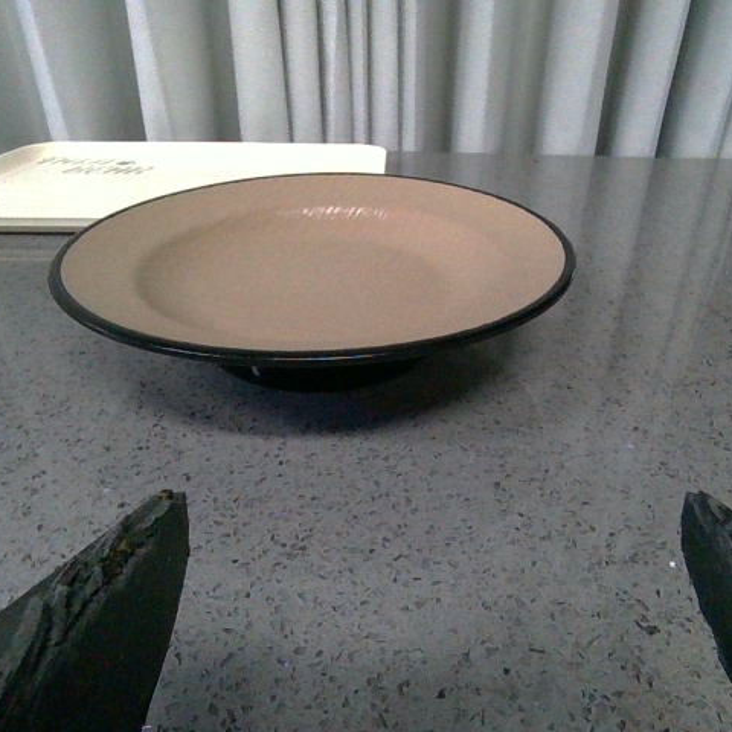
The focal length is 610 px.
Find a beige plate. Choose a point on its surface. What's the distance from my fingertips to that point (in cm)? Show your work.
Where the fingertips would meet: at (420, 509), depth ≈ 10.0 cm
Beige plate: at (285, 270), depth ≈ 32.2 cm
Ahead = object depth - fingertip depth = 32.2 - 10.0 = 22.2 cm
Right of the fingertips ≈ -5.4 cm
Down from the fingertips ≈ -7.7 cm
Total distance = sqrt(ahead^2 + right^2 + down^2) = sqrt(22.2^2 + (-5.4)^2 + (-7.7)^2) = 24.1 cm
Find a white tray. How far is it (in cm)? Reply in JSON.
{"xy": [52, 186], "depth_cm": 54.1}
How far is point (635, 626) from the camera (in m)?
0.156
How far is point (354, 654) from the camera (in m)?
0.149
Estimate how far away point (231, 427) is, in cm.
23.2
